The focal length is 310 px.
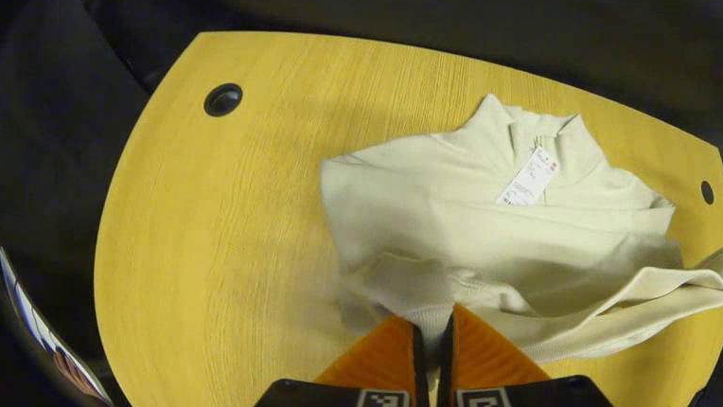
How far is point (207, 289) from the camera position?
1.013 ft

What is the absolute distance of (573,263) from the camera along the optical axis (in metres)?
0.258

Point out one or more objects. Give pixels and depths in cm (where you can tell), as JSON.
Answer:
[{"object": "small paper tag", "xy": [529, 177]}, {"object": "soft knit garment", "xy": [484, 234], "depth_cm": 27.1}]

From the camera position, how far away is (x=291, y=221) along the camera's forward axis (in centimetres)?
31.6

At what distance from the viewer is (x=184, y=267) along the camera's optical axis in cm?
31.7

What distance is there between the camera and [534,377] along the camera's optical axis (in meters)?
0.068

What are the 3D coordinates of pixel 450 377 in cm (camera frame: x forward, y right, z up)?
(7.8, 2.4, -6.3)

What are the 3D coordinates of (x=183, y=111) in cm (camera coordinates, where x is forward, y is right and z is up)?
(36.7, -26.9, 13.9)

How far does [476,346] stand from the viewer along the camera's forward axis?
0.093 metres

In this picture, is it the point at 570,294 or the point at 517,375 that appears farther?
the point at 570,294

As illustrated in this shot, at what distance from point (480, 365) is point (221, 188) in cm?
33.4

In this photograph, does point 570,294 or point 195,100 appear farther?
point 195,100

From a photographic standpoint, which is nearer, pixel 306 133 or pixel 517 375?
pixel 517 375

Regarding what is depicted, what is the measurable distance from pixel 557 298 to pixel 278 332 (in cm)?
29.3

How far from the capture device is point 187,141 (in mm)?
354

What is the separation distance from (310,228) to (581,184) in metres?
0.303

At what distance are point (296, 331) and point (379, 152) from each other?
227mm

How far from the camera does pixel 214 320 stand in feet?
0.978
